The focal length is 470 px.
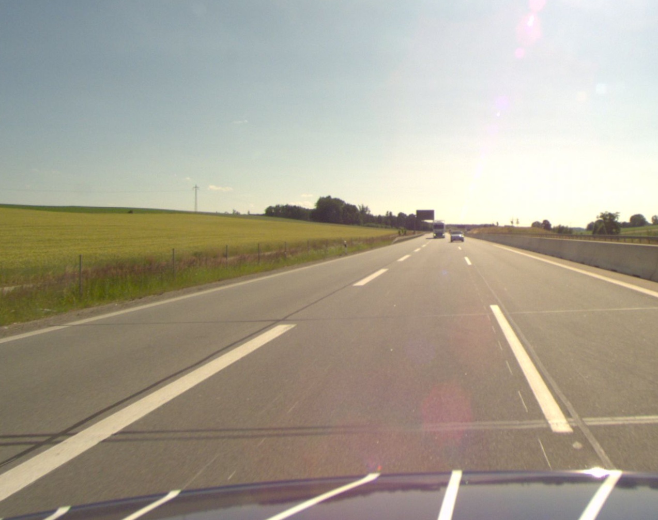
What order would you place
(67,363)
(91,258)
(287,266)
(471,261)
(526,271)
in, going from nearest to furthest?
(67,363) → (526,271) → (471,261) → (287,266) → (91,258)

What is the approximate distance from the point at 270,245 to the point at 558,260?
47805 mm

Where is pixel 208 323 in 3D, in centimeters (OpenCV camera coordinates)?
(-213, 121, 1014)

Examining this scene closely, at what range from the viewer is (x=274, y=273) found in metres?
22.3

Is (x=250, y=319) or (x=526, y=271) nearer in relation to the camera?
(x=250, y=319)

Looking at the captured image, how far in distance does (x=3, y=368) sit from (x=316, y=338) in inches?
160

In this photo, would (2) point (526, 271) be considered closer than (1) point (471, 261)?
Yes

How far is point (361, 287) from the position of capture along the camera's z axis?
14.7 metres

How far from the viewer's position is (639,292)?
9814 millimetres

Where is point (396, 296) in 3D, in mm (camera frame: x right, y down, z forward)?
(1806, 941, 12063)

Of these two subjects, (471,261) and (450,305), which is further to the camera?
(471,261)

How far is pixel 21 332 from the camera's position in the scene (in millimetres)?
11261

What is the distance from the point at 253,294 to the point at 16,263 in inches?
881

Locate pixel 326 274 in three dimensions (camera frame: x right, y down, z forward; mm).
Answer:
(137, 587, 19880)

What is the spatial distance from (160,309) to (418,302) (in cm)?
617

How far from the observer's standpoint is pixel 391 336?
7.70 meters

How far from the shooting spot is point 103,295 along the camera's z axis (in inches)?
614

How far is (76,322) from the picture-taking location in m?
11.8

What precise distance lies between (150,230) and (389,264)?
7091cm

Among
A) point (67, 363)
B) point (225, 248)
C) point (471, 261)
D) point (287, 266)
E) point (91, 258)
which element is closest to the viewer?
point (67, 363)

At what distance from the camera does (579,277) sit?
44.7 feet

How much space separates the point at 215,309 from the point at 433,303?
502 centimetres

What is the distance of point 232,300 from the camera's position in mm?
13664
